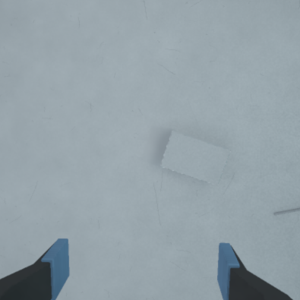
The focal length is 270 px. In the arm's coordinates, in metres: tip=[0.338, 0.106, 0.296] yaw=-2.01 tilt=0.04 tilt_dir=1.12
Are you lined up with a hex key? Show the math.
Hex key: pixel (297, 209)
Spot straight below the gripper: (163, 163)
Error right in the picture ≈ 0.179 m
Error up in the picture ≈ -0.056 m
Picture right, in the arm's axes = (cos(yaw), sin(yaw)) = (cos(-2.01), sin(-2.01)) = (-0.425, -0.905)
Picture up, in the arm's axes = (-sin(yaw), cos(yaw)) = (0.905, -0.425)
Move = error right × picture right + error up × picture up = 0.179 × (-0.425, -0.905) + (-0.056) × (0.905, -0.425) = (-0.127, -0.138) m
Goal = tip + move = (0.338, 0.106) + (-0.127, -0.138) = (0.211, -0.032) m
Length of the move = √((-0.127)² + (-0.138)²) = 0.188 m
Lined up (within 0.02 m)? 0.188 ≥ 0.02, so no
